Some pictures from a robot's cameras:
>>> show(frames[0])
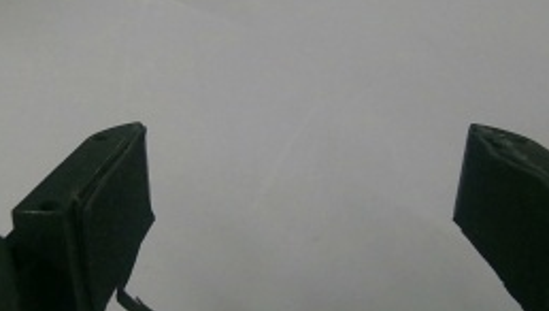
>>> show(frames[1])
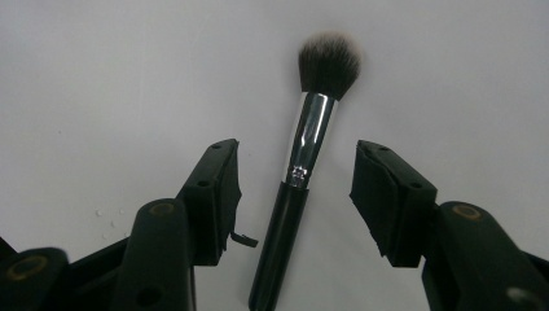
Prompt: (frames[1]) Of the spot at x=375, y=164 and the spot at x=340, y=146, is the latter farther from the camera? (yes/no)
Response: Yes.

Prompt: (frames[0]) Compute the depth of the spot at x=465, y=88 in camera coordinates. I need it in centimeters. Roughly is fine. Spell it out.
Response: Twenty-two centimetres.

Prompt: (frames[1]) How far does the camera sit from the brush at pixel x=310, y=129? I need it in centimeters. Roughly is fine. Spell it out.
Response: Fifteen centimetres.

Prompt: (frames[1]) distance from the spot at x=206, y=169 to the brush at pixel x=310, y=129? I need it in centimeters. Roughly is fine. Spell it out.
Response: Eight centimetres.

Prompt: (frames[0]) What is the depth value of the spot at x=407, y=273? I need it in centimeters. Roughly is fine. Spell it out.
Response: Sixteen centimetres.

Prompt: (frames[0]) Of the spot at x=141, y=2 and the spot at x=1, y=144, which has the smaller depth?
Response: The spot at x=1, y=144.

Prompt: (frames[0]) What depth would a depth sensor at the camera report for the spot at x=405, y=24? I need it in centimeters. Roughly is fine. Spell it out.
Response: Twenty-six centimetres.

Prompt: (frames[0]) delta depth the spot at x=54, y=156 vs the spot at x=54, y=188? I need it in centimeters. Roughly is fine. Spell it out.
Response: Fourteen centimetres.

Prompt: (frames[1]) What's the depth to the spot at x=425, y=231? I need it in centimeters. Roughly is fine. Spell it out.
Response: Seven centimetres.

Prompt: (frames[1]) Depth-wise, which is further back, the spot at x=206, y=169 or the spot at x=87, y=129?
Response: The spot at x=87, y=129.

